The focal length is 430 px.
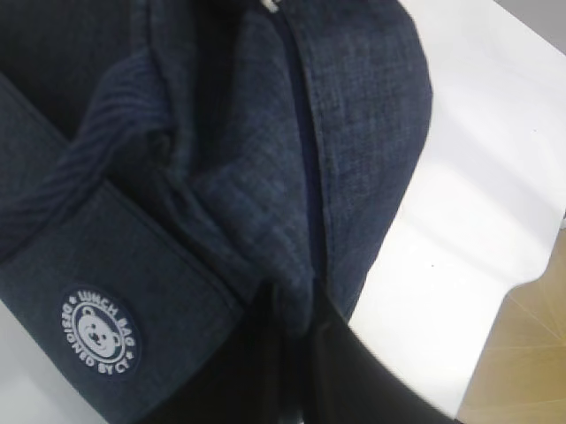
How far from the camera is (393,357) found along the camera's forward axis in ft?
0.929

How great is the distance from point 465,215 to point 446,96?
13.9cm

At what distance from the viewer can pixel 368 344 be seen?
28.1cm

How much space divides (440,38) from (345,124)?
0.437 meters

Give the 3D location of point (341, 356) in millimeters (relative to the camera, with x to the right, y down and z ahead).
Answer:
(11, 29, 80)

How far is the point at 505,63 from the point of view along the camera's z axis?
1.684 ft

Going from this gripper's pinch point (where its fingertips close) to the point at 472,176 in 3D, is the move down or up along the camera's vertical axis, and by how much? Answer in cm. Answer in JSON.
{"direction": "up", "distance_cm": 5.5}

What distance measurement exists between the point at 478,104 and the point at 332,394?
1.475ft

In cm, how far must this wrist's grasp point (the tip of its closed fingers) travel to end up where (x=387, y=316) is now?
19.5

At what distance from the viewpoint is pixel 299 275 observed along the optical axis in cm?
10.3

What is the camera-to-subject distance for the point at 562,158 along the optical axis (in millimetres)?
458

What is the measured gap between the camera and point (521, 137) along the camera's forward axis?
0.451 m

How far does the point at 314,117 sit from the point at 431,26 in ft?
1.479

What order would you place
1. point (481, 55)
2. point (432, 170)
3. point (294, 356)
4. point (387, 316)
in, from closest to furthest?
point (294, 356)
point (387, 316)
point (432, 170)
point (481, 55)

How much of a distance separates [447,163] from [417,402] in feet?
1.166

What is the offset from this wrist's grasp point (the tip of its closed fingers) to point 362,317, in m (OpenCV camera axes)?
(0.050, 0.044, 0.170)

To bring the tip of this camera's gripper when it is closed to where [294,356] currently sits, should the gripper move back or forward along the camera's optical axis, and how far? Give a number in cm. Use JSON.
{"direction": "back", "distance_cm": 2.9}

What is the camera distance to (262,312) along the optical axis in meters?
0.097

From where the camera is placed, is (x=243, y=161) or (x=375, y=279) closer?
(x=243, y=161)

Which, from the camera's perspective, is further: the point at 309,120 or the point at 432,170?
the point at 432,170

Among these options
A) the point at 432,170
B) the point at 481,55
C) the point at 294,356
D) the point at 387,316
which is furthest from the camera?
the point at 481,55

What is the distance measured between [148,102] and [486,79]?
1.525ft

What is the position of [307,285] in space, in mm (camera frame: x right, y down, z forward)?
(6, 21, 104)

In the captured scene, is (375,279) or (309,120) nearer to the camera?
(309,120)

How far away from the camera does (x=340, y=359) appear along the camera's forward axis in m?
0.079

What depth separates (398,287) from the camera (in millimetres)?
311

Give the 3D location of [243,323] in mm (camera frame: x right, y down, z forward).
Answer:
(-9, 27, 95)
